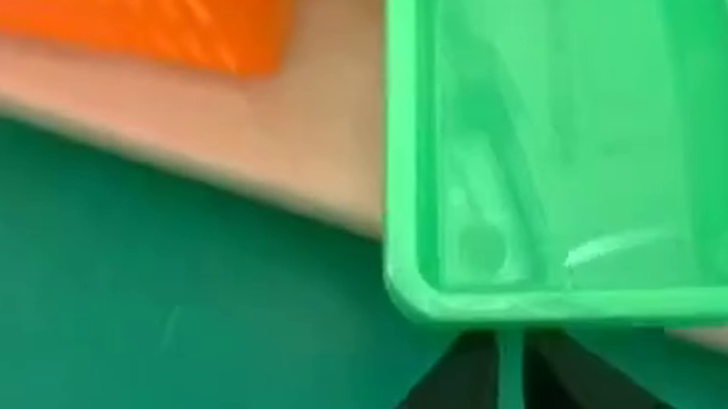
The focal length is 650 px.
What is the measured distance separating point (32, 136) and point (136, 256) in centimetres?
5.1

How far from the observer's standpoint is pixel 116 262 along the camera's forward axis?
201 mm

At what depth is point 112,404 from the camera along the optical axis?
7.39 inches

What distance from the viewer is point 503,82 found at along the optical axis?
164 millimetres

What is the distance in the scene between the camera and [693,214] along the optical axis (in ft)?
0.502

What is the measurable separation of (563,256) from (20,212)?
15.9 centimetres

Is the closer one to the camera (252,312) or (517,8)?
(517,8)

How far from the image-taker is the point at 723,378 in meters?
0.189

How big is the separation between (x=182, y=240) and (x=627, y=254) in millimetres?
129

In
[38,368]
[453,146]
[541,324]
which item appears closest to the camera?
[541,324]

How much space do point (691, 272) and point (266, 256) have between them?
12.1 centimetres

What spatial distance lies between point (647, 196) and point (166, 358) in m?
0.140

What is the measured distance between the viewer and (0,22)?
16.9 cm

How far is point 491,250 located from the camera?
0.152m

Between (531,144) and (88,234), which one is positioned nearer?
(531,144)

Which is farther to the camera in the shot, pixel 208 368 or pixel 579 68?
pixel 208 368

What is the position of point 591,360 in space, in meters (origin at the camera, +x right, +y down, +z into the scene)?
(0.031, 0.021, 0.085)

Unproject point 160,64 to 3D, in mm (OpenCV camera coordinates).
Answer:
(-50, -35, 171)

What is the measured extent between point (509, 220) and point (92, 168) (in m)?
0.131

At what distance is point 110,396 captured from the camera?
0.188 m

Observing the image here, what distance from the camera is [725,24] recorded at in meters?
0.170

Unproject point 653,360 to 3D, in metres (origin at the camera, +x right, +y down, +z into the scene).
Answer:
(0.090, 0.048, 0.191)

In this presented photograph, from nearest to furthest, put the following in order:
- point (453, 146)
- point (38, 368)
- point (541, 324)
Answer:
1. point (541, 324)
2. point (453, 146)
3. point (38, 368)
